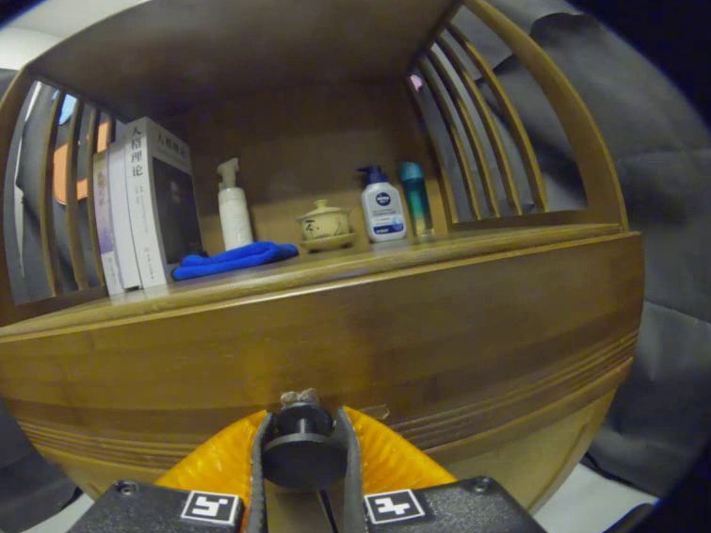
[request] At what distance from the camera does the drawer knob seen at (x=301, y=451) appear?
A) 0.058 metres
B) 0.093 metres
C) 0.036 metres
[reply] B
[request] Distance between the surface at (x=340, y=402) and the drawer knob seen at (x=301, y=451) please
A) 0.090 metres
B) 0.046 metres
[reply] B
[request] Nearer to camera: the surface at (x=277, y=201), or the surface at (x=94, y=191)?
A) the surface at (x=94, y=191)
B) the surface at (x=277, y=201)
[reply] A
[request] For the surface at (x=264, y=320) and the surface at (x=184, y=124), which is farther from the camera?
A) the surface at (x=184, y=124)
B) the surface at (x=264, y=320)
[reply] A
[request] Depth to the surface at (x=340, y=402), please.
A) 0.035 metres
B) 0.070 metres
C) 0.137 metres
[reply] C
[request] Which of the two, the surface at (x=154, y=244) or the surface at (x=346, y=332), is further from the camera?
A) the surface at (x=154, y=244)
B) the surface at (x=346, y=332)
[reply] A
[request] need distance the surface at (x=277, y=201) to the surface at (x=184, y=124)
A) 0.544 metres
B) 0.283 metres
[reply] B
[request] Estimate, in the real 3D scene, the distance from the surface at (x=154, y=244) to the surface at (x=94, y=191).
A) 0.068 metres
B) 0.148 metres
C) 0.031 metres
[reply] B
